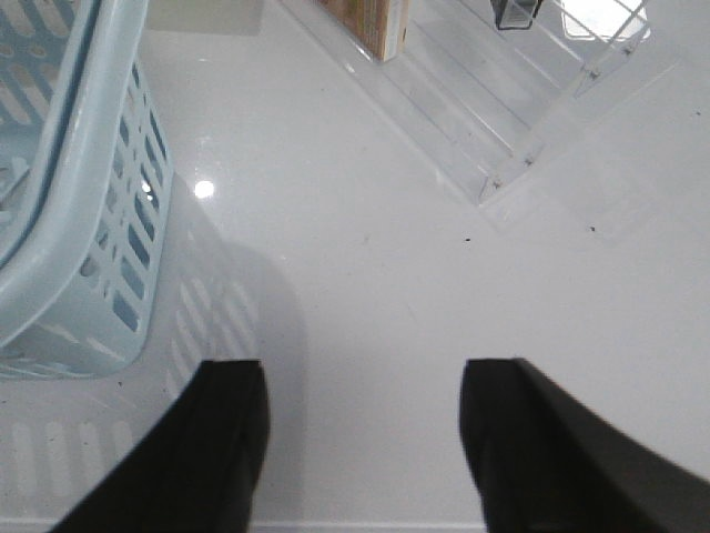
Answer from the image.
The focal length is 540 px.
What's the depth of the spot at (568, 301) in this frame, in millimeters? 359 millimeters
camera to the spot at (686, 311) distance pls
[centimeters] 35.8 centimeters
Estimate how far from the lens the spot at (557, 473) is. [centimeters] 8.3 centimeters
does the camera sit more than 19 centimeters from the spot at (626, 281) yes
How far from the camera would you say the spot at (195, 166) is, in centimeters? 39.7 centimeters
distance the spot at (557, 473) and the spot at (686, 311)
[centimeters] 33.2 centimeters
